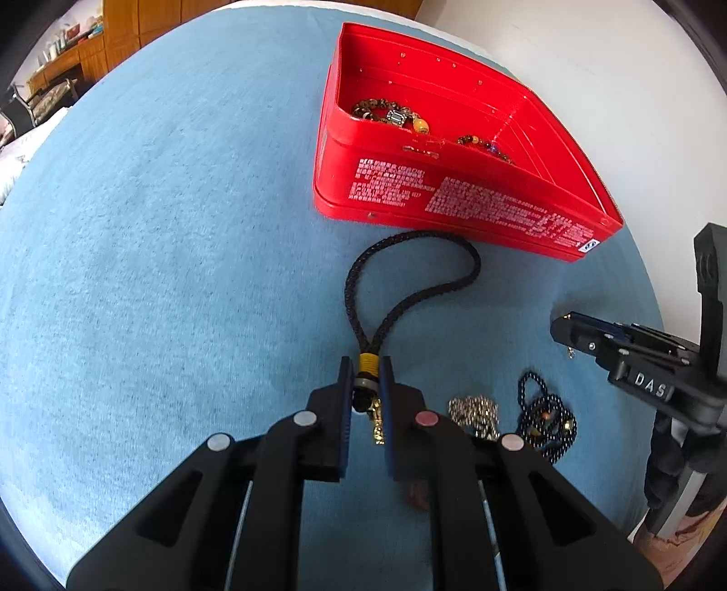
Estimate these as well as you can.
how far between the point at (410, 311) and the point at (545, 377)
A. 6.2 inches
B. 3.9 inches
B
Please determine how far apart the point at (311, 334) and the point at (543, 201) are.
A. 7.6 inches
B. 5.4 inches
B
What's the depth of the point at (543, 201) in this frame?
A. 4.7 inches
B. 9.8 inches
A
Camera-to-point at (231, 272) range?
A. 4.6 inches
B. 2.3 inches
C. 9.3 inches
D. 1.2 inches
A
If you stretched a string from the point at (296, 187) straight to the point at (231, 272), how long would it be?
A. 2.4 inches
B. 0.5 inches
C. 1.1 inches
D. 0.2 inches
A
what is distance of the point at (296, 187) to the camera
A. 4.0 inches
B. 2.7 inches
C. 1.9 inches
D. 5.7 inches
D
